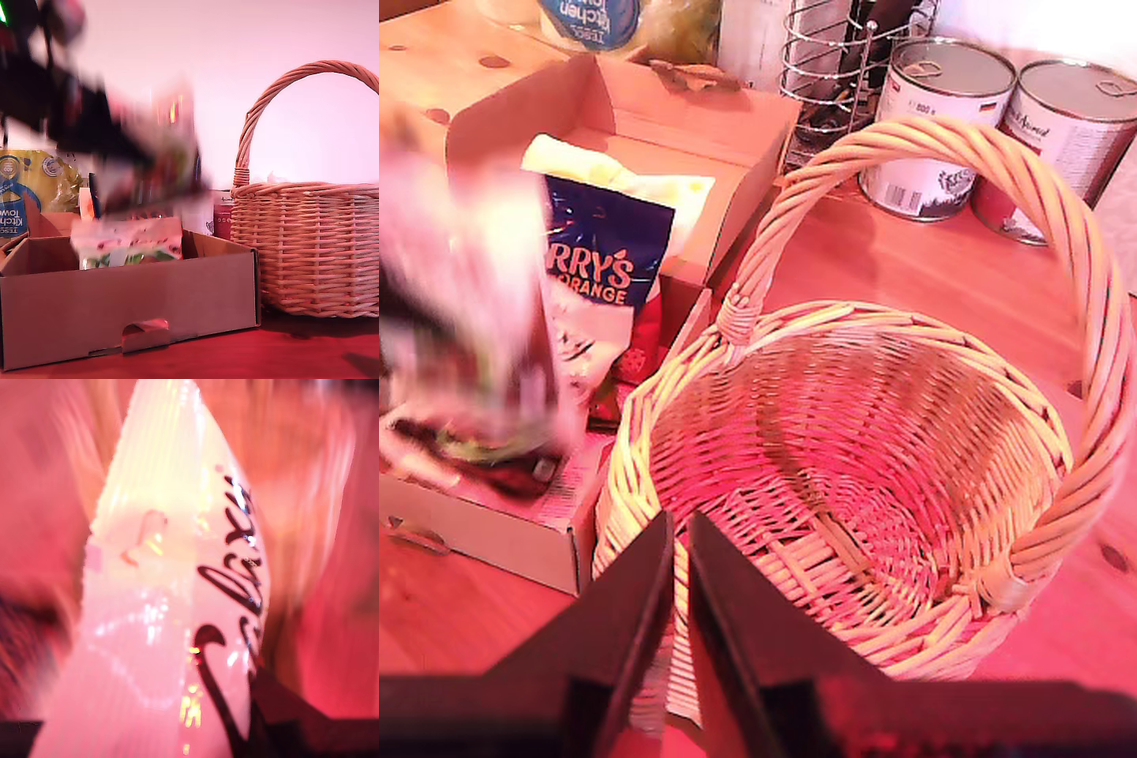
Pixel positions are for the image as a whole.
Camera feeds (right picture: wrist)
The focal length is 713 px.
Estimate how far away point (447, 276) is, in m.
0.310
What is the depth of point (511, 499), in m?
0.400
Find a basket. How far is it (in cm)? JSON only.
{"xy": [849, 474], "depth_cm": 41.9}
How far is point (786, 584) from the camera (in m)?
0.365
